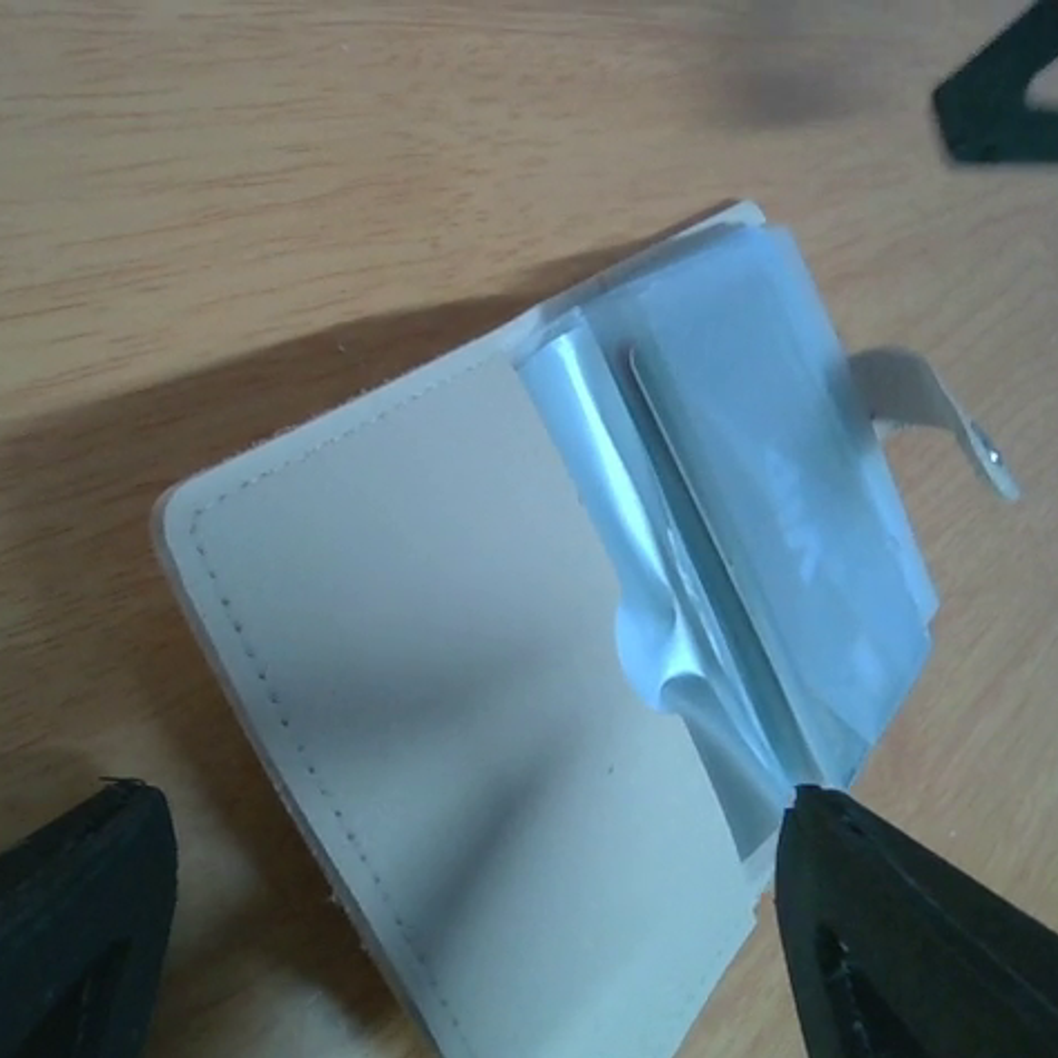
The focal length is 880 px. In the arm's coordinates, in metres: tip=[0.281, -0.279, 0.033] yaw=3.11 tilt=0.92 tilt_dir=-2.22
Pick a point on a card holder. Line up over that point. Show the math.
Card holder: pixel (543, 612)
Going straight down, the gripper lands at: (436, 833)
Gap right in the image ≈ 0.016 m
Gap up in the image ≈ 0.028 m
Image right, in the arm's axes = (cos(yaw), sin(yaw)) = (cos(3.11), sin(3.11)) = (-1.000, 0.032)
Image up, in the arm's axes = (-sin(yaw), cos(yaw)) = (-0.032, -1.000)
Move = gap right · image right + gap up · image up = 0.016 · (-1.000, 0.032) + 0.028 · (-0.032, -1.000) = (-0.017, -0.027) m
New position = tip + move = (0.281, -0.279) + (-0.017, -0.027) = (0.264, -0.306) m
Length of the move = √((-0.017)² + (-0.027)²) = 0.032 m
Lined up already (within 0.02 m)? 0.032 ≥ 0.02, so no
